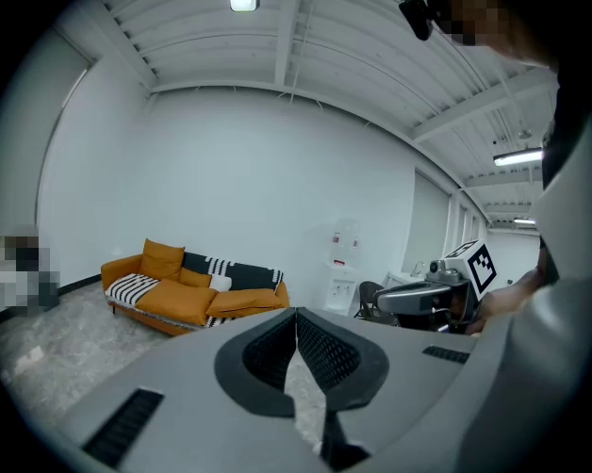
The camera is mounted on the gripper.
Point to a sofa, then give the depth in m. [196, 292], 0.91 m
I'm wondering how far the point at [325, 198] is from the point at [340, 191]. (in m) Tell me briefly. Just about 0.20 m.
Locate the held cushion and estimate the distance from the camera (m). I can't spot any held cushion.
